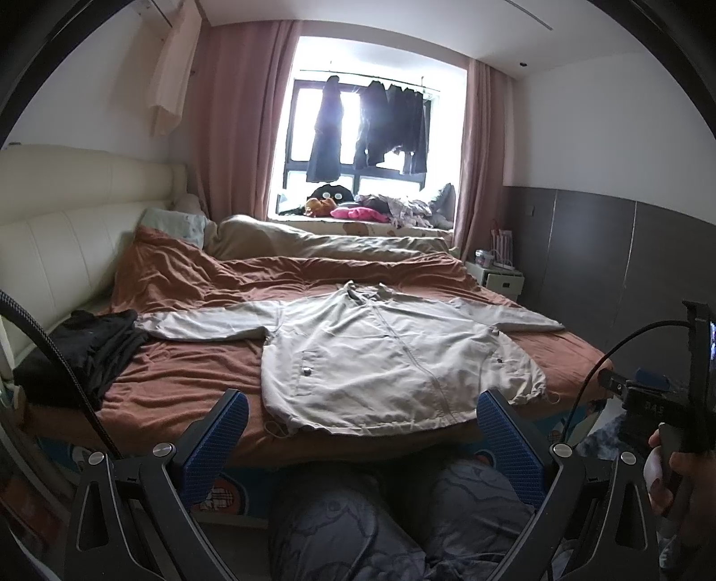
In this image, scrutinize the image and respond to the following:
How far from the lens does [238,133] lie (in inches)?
58.17

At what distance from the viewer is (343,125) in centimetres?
209.7

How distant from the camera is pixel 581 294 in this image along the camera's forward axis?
4.757 feet

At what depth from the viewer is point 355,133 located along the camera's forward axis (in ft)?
7.444

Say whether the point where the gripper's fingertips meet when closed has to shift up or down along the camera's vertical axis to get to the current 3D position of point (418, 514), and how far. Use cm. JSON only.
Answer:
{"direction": "down", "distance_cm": 26.0}

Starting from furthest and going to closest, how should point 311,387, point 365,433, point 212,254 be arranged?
point 212,254
point 311,387
point 365,433

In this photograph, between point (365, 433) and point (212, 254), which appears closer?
point (365, 433)

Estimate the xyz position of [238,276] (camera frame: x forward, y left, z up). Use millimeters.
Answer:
(1047, 497, 127)

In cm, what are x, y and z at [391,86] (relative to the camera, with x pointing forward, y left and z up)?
(199.7, -30.6, 212.4)

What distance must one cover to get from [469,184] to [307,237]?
140.2cm

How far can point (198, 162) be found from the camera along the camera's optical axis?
148.2 centimetres

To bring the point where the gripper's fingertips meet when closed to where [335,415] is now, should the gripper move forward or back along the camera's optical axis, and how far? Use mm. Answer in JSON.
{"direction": "forward", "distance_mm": 276}

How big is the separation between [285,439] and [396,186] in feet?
9.009

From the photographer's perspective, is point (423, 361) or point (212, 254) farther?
point (212, 254)

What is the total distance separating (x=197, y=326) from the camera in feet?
2.206

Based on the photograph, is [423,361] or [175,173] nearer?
[423,361]

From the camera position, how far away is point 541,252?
1792mm

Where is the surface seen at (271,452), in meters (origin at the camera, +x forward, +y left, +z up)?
(0.356, 0.131, -0.217)

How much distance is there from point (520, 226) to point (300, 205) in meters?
1.928

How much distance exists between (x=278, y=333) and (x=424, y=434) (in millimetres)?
430

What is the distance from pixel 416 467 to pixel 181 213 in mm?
1512

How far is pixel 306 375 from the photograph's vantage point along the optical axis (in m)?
0.511

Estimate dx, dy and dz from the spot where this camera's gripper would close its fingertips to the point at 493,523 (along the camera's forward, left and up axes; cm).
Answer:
(10.5, -17.0, -23.9)

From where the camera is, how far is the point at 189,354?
1.759 feet

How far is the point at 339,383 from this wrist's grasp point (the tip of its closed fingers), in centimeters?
37.5

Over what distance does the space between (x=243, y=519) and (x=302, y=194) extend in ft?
8.404

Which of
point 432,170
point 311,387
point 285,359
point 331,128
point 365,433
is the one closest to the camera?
point 365,433
